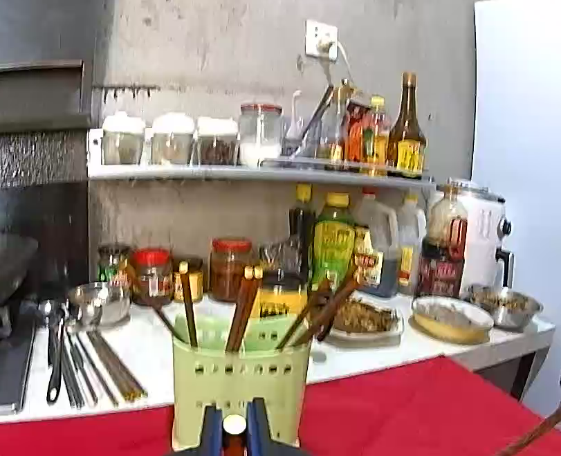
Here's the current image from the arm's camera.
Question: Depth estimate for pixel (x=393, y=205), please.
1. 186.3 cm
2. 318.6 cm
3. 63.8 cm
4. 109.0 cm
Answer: 4. 109.0 cm

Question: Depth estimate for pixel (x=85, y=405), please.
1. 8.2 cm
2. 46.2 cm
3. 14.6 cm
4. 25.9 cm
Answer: 2. 46.2 cm

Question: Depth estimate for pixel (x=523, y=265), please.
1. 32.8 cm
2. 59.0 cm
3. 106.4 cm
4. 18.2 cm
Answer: 3. 106.4 cm

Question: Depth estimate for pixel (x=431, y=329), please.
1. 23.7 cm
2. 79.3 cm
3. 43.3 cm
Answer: 2. 79.3 cm

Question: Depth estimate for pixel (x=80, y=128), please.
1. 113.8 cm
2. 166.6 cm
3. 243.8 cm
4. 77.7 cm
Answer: 4. 77.7 cm

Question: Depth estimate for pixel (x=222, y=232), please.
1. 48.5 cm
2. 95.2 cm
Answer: 2. 95.2 cm

